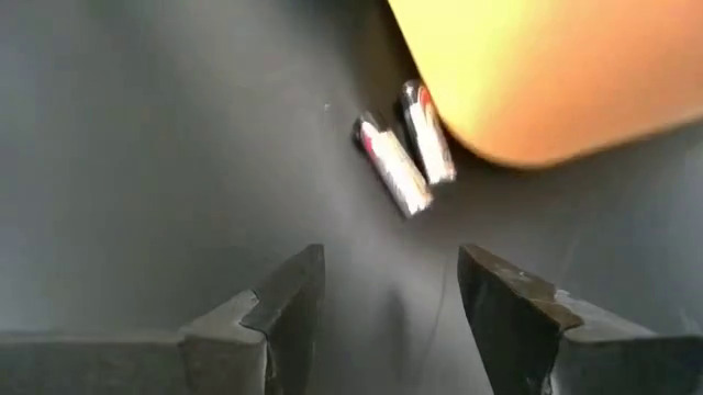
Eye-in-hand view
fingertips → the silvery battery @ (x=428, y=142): 0.08 m
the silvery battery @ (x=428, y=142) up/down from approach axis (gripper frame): 0.02 m up
